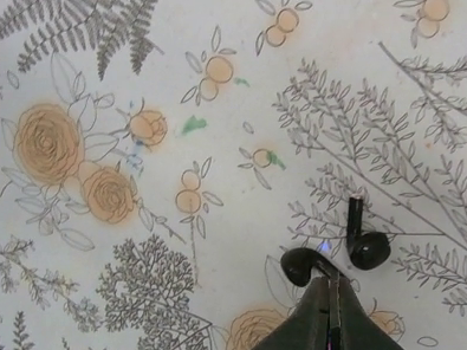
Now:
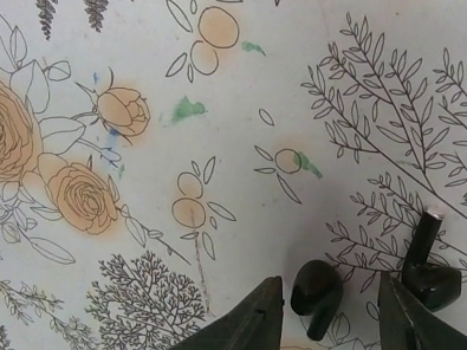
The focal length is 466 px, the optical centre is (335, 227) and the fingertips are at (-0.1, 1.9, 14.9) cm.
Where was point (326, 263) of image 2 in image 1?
[288, 235]
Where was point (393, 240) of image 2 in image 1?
[335, 213]
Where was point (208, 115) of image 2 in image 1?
[208, 128]
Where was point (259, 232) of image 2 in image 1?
[239, 213]
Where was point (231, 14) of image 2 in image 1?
[228, 61]
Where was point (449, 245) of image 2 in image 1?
[375, 214]
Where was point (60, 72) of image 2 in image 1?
[106, 102]
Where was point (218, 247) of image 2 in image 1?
[208, 228]
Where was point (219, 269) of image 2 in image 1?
[207, 245]
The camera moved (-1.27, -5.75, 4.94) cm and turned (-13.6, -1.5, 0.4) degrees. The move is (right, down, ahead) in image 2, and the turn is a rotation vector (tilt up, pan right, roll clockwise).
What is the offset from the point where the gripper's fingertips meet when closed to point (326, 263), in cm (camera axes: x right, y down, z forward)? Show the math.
In image 1: (288, 235)
Lens distortion: small
Corrected for the turn = (288, 235) rotated by (13.6, 1.5, -0.4) degrees = (299, 123)
Disparity in y = 123 − 263 = -140 px
Pixels from centre = 123 − 227 = -104 px
Depth = (focal length × move down − pixels from centre × move ahead) ÷ disparity = (466 × (-5.75) − (-104) × 4.94) ÷ (-140) = (-2679.5 − (-513.76)) ÷ (-140) = -2165.74 ÷ (-140) = 15.5 cm
Right of the camera = (x − centre x) × depth ÷ focal length = (326 − 335) × 15.5 ÷ 466 = -0.3 cm
Down from the camera = (y − centre y) × depth ÷ focal length = (263 − 227) × 15.5 ÷ 466 = 1.2 cm
Offset = (right, down, depth) − fingertips = (-0.3, 1.2, 15.5) − (-0.1, 1.9, 14.9) = (-0.2, -0.7, 0.6) cm
Between the fingers? maybe
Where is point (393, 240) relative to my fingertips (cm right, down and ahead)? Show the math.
In image 1: (335, 213)
Lens distortion: small
Corrected for the turn = (335, 213) rotated by (13.6, 1.5, -0.4) degrees = (347, 99)
Disparity in y = 99 − 240 = -141 px
Pixels from centre = 99 − 227 = -128 px
Depth = (focal length × move down − pixels from centre × move ahead) ÷ disparity = (466 × (-5.75) − (-128) × 4.94) ÷ (-141) = (-2679.5 − (-632.32)) ÷ (-141) = -2047.18 ÷ (-141) = 14.5 cm
Right of the camera = (x − centre x) × depth ÷ focal length = (393 − 335) × 14.5 ÷ 466 = 1.8 cm
Down from the camera = (y − centre y) × depth ÷ focal length = (240 − 227) × 14.5 ÷ 466 = 0.4 cm
Offset = (right, down, depth) − fingertips = (1.8, 0.4, 14.5) − (-0.1, 1.9, 14.9) = (1.9, -1.5, -0.4) cm
Between the fingers? maybe
